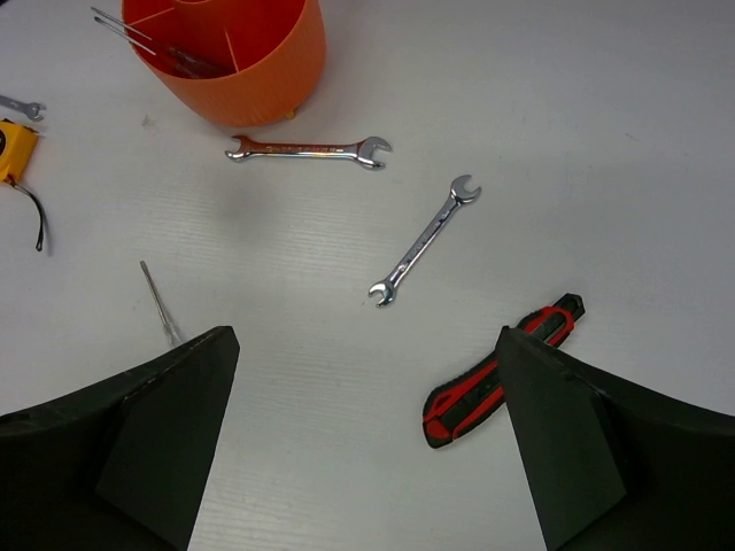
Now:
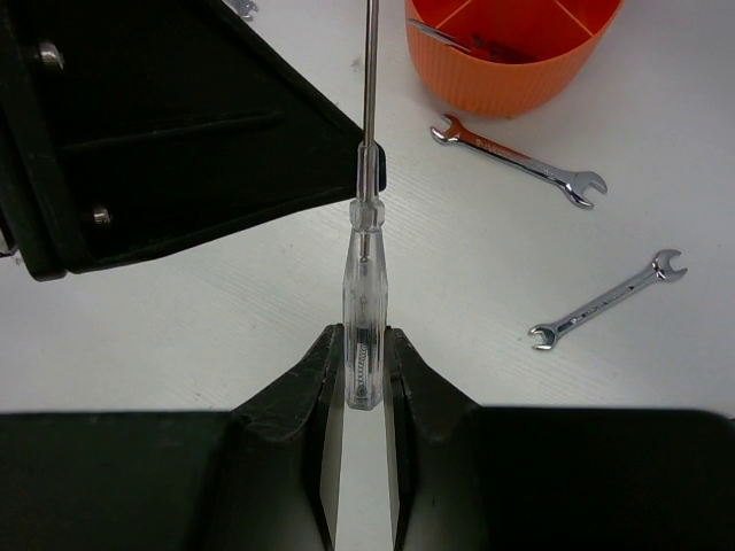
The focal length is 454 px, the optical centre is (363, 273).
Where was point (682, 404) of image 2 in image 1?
[520, 304]
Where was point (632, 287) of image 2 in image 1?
[441, 220]
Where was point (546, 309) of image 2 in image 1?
[376, 268]
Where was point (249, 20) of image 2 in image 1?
[39, 119]
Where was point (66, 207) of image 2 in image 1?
moved
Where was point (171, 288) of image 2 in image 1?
[42, 383]
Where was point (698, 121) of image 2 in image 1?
[445, 62]
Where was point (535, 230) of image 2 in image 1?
[343, 204]
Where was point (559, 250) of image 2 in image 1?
[370, 213]
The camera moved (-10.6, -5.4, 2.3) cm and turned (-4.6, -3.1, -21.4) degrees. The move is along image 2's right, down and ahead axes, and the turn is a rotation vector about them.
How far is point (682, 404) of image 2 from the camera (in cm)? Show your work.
Same point in image 1: (520, 304)
Lens distortion: small
With the camera's turn undone = (520, 304) rotated by (4.6, 3.1, 21.4) degrees = (530, 329)
Parallax in x = 530 - 682 = -152 px
Pixels from centre = 530 - 363 = 167 px
Depth = (focal length * move right - pixels from centre * move ahead) / parallax = (454 * (-10.6) - 167 * 2.3) / (-152) = (-4812.4 - 384.1) / (-152) = -5196.5 / (-152) = 34.2 cm
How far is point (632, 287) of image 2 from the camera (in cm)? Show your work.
Same point in image 1: (441, 220)
Lens distortion: small
With the camera's turn undone = (441, 220) rotated by (4.6, 3.1, 21.4) degrees = (488, 220)
Parallax in x = 488 - 632 = -144 px
Pixels from centre = 488 - 363 = 125 px
Depth = (focal length * move right - pixels from centre * move ahead) / parallax = (454 * (-10.6) - 125 * 2.3) / (-144) = (-4812.4 - 287.5) / (-144) = -5099.9 / (-144) = 35.4 cm
